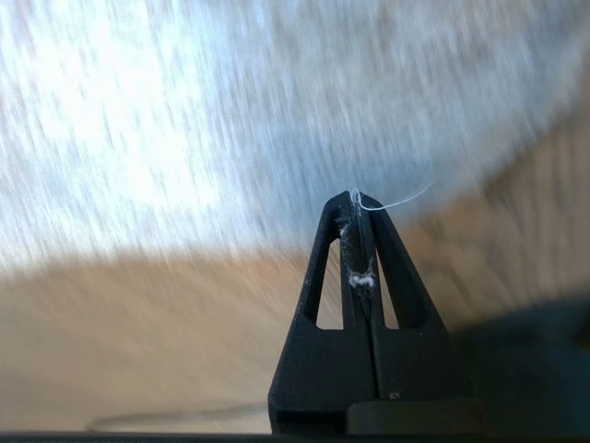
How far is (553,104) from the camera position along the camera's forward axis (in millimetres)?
160

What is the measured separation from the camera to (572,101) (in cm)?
16.1

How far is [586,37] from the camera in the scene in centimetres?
14.4

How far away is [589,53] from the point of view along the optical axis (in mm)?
147

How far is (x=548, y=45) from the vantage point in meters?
0.14

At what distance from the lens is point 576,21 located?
142 mm

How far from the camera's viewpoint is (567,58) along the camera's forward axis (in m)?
0.15
